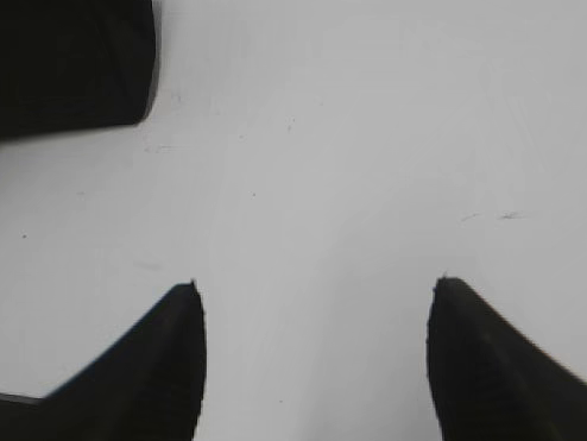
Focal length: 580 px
Measured point to point, the black bag at [63, 41] and the spot at [435, 366] are 0.357 metres apart.
From the spot at [540, 144] to the spot at [132, 350] it is 0.384 metres.
In this image, the depth of the black bag at [63, 41] is roughly 0.389 metres.
Judging by eye, the spot at [185, 232] is 0.383 metres from the camera.
In the real scene, the spot at [506, 239] and the spot at [111, 121] are separated by 0.288 metres, point to point.
